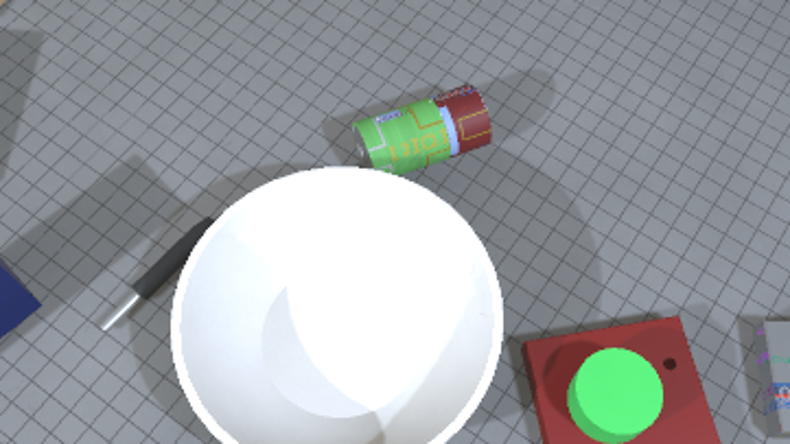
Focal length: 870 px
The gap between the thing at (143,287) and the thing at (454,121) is 0.061 meters.
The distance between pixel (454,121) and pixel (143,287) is 0.133 meters.
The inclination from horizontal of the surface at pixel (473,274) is 61°.
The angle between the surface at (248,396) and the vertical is 46°.
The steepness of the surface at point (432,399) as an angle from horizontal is 46°.
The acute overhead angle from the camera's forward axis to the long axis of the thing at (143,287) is 39°.
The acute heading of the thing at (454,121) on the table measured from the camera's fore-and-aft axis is 67°.
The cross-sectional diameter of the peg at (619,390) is 0.029 meters.
